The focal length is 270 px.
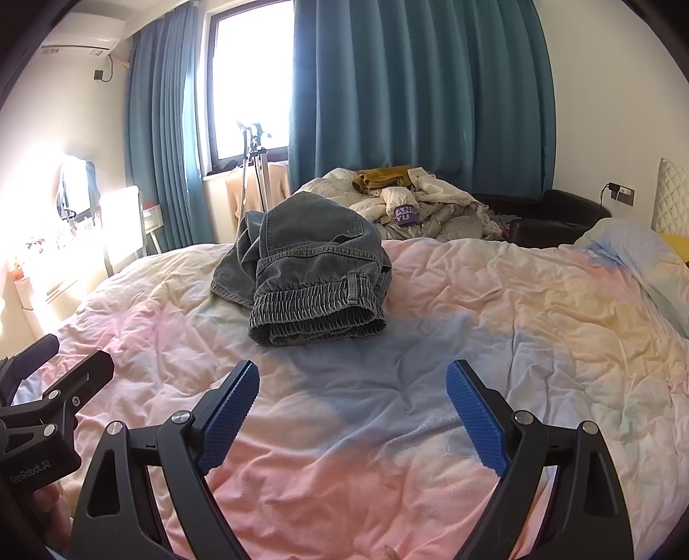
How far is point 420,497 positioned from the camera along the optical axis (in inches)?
6.43

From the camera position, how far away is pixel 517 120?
3.822 feet

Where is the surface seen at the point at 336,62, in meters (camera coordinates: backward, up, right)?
(-1.084, 1.282, -0.079)

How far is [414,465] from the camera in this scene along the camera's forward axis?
0.192 meters

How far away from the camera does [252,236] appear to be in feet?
1.557

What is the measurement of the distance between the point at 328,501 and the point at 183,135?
1.901 metres

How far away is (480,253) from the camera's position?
548 mm

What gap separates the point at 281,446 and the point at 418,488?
0.130 m

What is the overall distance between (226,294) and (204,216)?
4.778 feet

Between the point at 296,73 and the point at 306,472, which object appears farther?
the point at 296,73

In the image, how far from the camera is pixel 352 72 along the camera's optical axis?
1.105m

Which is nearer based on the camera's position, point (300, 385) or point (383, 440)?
point (383, 440)

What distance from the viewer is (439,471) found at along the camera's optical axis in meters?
0.181

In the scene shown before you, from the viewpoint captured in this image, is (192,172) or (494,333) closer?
(494,333)

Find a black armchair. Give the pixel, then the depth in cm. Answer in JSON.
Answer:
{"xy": [560, 216], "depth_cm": 117.6}

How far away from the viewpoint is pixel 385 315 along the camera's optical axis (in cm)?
39.5

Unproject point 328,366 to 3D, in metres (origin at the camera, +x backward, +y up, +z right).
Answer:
(-0.312, -0.094, -0.027)

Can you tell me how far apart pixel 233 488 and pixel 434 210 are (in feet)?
3.569
